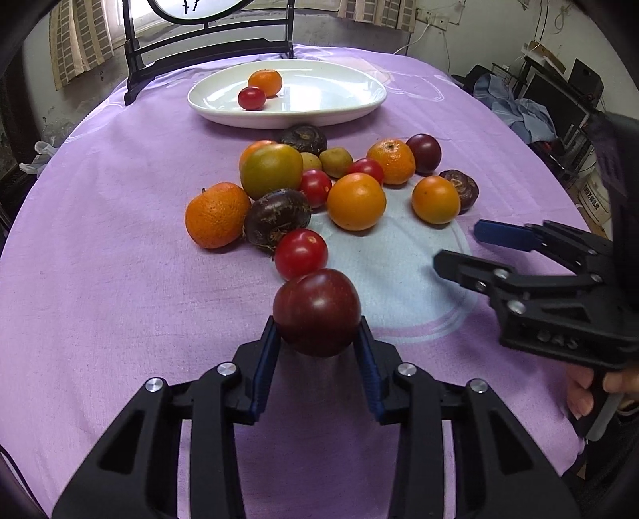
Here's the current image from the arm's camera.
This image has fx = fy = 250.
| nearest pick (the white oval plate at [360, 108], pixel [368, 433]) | Pixel [368, 433]. |
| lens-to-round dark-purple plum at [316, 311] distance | 0.096 m. |
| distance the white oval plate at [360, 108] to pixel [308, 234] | 0.161 m. |
